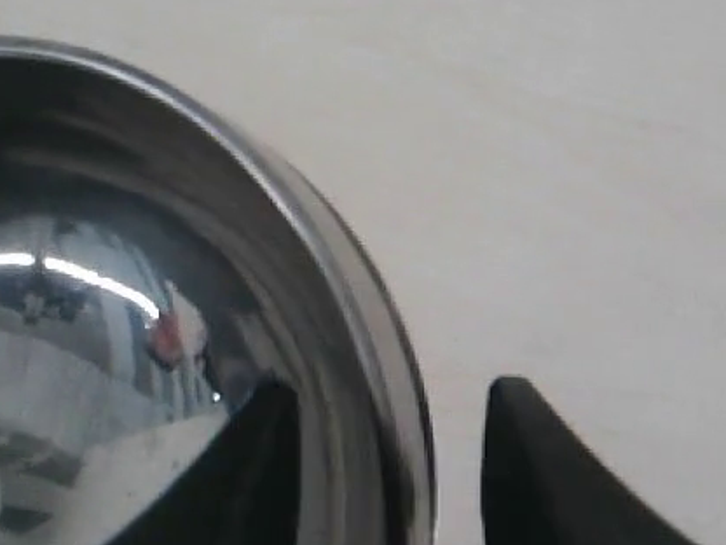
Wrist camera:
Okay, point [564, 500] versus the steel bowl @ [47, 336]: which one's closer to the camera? Point [564, 500].
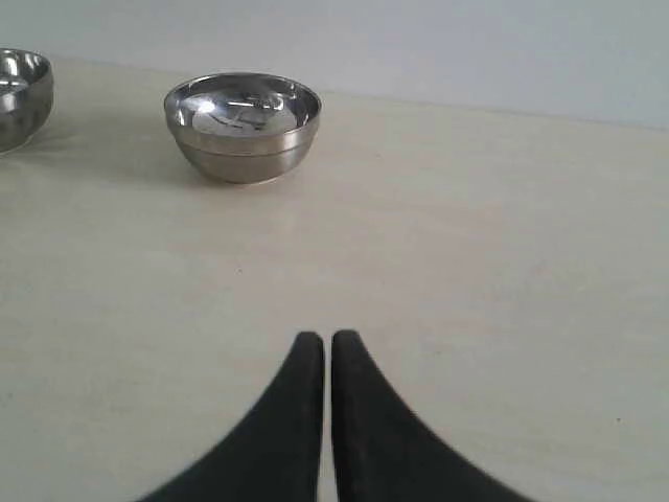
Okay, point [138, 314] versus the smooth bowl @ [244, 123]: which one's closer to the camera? Point [138, 314].
